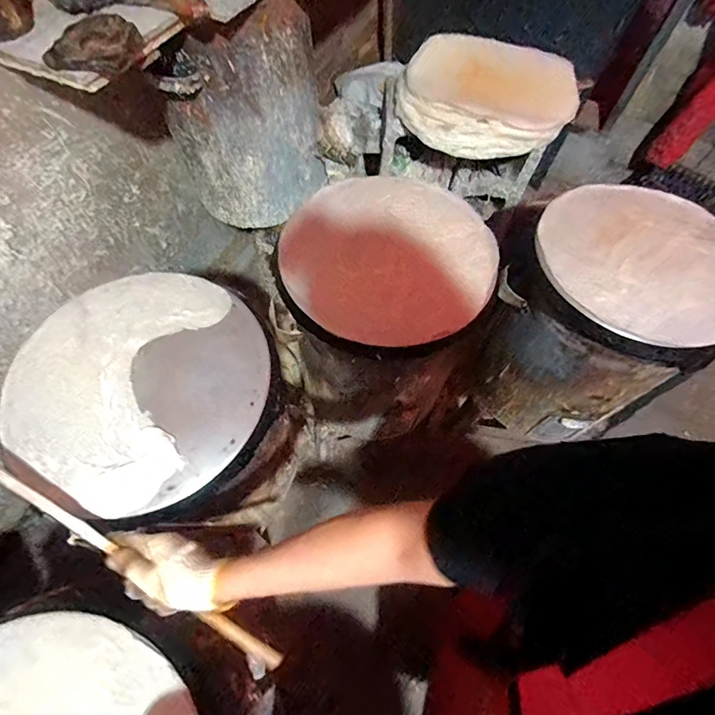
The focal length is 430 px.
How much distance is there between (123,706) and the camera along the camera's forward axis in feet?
1.479

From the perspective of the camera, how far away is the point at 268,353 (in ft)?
2.153

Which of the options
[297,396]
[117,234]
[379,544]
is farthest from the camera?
[297,396]

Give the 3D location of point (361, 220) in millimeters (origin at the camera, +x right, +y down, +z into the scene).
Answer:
(6, -249, 781)

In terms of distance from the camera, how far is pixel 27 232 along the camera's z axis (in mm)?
944

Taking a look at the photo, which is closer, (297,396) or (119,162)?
(119,162)

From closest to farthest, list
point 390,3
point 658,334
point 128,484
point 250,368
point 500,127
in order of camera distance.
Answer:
point 128,484 < point 250,368 < point 658,334 < point 500,127 < point 390,3

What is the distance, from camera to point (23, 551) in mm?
1244

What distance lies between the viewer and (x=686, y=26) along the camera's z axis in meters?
1.442

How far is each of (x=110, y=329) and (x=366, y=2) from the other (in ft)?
6.167

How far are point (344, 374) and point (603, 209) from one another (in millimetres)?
588

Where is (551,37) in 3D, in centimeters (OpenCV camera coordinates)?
(69.1, -114.3, 153.8)

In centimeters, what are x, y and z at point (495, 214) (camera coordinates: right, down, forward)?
(39.9, -41.2, 124.8)

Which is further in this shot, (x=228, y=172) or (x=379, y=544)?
(x=228, y=172)

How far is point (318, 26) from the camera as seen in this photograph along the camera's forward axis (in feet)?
5.415

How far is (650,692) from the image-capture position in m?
0.214

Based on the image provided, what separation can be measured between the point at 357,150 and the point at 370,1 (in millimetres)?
1223

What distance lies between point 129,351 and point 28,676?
393 mm

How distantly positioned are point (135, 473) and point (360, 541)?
324 millimetres

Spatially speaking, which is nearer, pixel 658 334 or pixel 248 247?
pixel 658 334

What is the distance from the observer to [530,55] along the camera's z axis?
1.028 meters

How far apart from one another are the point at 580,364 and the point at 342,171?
76.8 cm

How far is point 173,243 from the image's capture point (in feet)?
4.448
